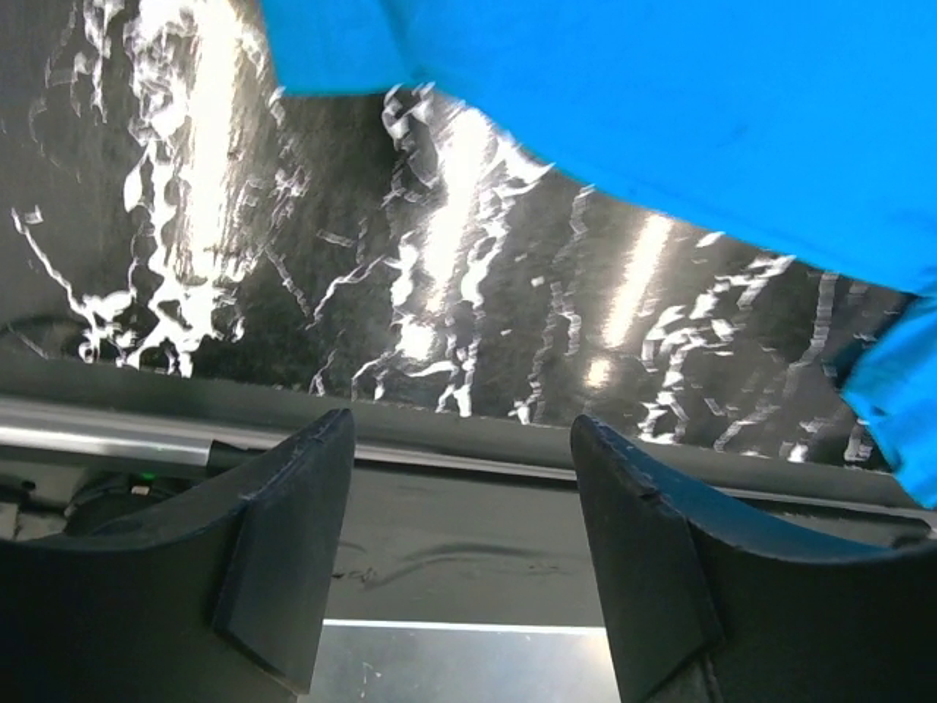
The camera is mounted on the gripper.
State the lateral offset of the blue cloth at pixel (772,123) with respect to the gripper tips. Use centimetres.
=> 13.7 right
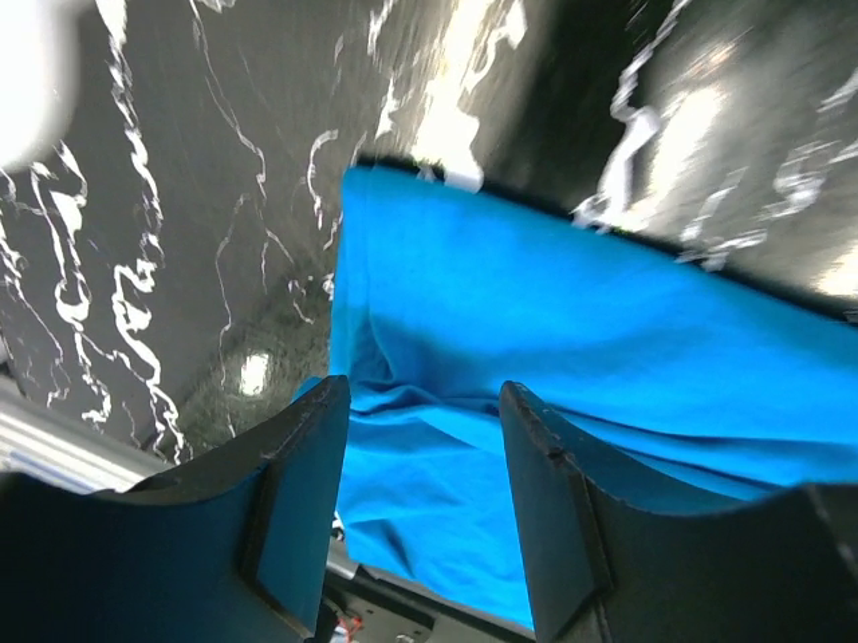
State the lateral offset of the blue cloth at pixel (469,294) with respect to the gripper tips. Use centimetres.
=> 1.6 right
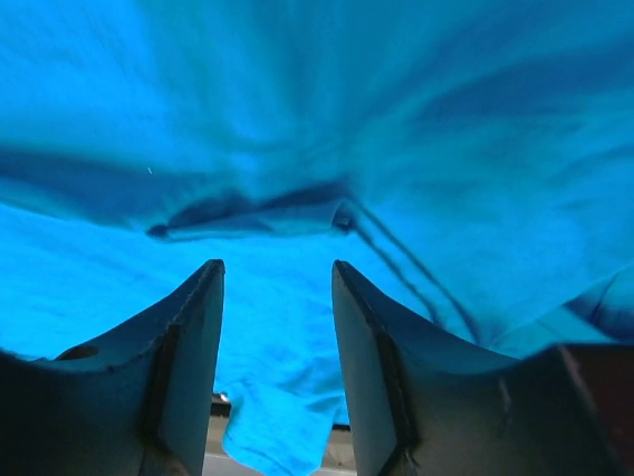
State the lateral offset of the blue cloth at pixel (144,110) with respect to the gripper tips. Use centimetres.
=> 4.4 left
